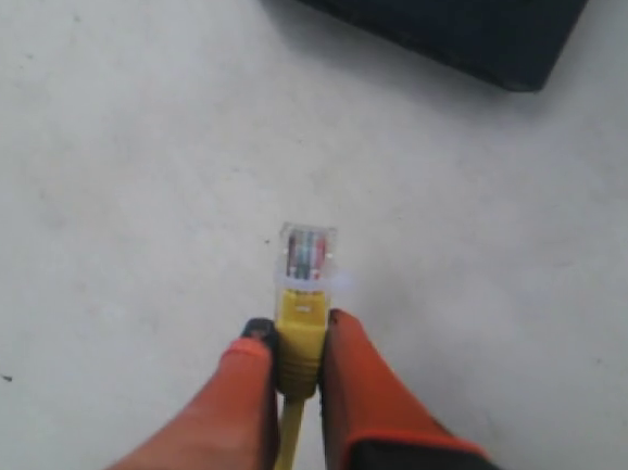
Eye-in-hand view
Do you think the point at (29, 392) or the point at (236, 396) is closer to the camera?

The point at (236, 396)

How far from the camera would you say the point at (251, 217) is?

6.4 inches

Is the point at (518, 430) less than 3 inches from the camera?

Nope

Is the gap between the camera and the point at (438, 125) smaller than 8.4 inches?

Yep

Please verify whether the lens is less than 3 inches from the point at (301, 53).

Nope

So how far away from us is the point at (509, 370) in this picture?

6.6 inches

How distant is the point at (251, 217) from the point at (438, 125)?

2.4 inches

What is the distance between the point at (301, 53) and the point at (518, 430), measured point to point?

5.2 inches

